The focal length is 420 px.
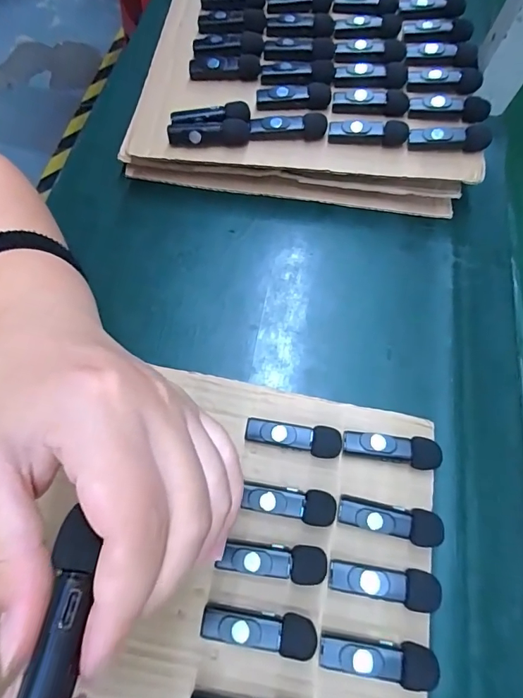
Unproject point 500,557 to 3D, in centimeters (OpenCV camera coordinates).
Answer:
(15.5, 13.1, 29.1)

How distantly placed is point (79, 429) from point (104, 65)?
165.1 centimetres

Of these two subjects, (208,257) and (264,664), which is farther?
(208,257)

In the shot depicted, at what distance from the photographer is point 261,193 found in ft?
1.207

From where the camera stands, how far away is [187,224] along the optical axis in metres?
0.362

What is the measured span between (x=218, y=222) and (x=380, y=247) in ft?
0.468

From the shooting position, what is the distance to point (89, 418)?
13.6cm

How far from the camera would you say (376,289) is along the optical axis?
0.340 metres

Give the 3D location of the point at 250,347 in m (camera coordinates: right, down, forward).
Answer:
(-0.008, -0.004, 0.330)

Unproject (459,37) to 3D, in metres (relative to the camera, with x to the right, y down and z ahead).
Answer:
(0.181, -0.285, 0.339)

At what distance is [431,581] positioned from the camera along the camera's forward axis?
0.270 metres

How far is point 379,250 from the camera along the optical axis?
0.350m

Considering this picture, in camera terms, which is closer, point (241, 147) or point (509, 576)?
point (509, 576)

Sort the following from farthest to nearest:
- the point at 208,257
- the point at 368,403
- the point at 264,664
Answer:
the point at 208,257 → the point at 368,403 → the point at 264,664

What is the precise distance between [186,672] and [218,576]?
0.156 feet

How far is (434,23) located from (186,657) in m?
0.523

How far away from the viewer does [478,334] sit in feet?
1.095

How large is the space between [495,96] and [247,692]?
493 millimetres

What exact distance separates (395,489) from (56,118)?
150.1cm

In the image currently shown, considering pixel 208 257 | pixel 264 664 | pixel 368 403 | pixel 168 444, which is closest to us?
pixel 168 444

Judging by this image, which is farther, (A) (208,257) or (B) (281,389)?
(A) (208,257)

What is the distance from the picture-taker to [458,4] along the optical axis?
35.1 centimetres

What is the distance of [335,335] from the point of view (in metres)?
0.332
